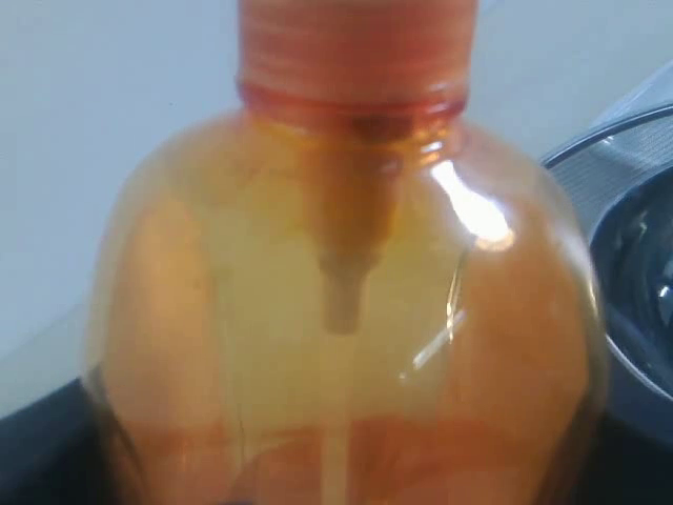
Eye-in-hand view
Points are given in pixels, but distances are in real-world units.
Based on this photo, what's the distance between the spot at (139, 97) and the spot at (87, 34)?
2.2 inches
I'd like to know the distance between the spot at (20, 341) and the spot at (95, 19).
8.7 inches
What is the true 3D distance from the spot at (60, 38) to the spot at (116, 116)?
2.6 inches
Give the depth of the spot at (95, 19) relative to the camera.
14.4 inches
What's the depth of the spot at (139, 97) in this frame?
14.2 inches
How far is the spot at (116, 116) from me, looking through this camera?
14.0 inches
